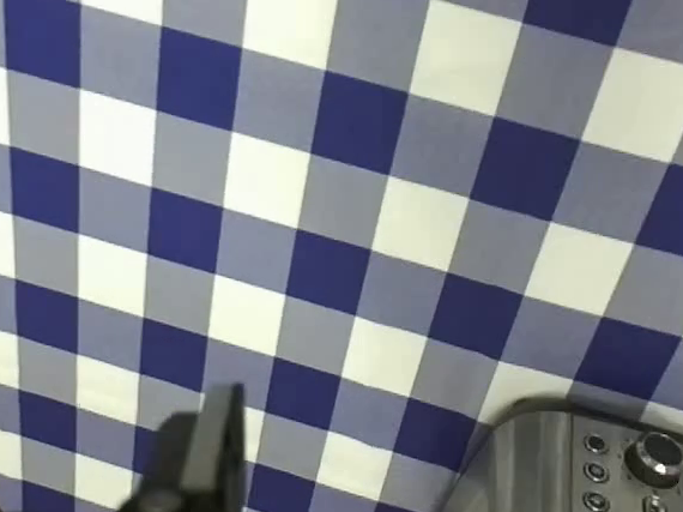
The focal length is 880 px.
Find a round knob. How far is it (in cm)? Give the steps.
Pixel: (653, 456)
Edges: (636, 440), (677, 481)
Size in pixels = √((677 − 636)² + (481 − 440)²) = 58 px
Actual size ≈ 2.7 cm
Depth = focal length × actual size / size in pixels = 880 × 2.7 / 58 = 41.0 cm
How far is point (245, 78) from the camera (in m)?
0.42
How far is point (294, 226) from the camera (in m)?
0.46
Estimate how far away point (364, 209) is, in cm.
44.7
